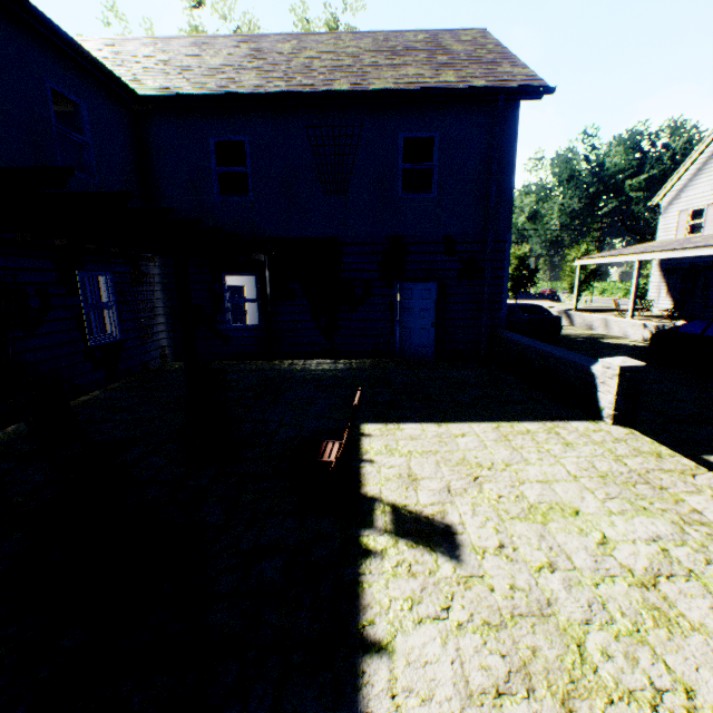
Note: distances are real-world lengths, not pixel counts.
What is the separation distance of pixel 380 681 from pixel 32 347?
7.54m

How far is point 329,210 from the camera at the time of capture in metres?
9.78

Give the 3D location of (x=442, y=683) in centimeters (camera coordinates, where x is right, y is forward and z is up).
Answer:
(49, 204, -187)

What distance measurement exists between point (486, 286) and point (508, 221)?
1.85m

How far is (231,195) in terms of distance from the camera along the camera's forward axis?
1909 cm

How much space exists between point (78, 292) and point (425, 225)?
8.35 m

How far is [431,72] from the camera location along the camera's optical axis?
9781 mm

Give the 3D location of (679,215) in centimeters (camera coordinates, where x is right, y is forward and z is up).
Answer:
(1914, 2116, 836)

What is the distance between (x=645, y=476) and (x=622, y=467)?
0.24m

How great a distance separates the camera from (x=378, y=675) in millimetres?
2088

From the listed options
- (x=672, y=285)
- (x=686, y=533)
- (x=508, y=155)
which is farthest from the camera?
(x=672, y=285)

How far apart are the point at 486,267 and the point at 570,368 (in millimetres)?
4272

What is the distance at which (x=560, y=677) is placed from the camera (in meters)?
2.06

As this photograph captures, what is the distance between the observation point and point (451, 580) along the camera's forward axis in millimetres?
2738

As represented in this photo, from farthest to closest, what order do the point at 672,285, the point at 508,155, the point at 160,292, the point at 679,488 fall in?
the point at 672,285, the point at 160,292, the point at 508,155, the point at 679,488

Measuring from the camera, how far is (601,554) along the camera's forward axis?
9.78 feet

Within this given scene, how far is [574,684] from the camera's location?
6.65 feet

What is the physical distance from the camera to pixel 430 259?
10.0 m

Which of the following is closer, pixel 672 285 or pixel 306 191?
pixel 306 191

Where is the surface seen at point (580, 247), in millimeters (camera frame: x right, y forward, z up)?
(22413, 35594, 10845)

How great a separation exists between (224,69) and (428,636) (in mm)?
13692

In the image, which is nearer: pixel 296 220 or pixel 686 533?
pixel 686 533
